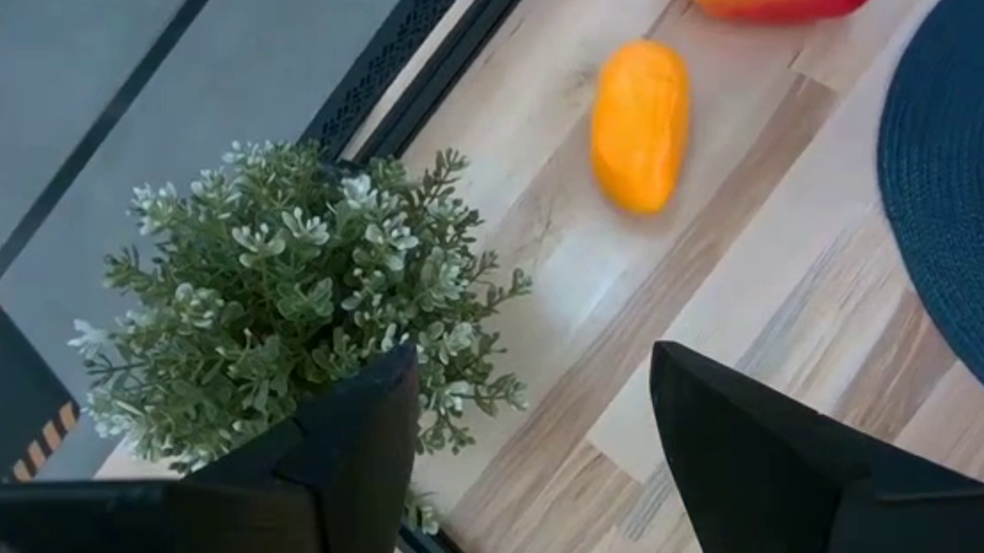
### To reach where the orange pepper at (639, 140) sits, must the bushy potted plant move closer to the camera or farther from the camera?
farther

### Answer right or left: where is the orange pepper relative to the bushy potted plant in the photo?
right

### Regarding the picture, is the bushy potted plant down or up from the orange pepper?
down

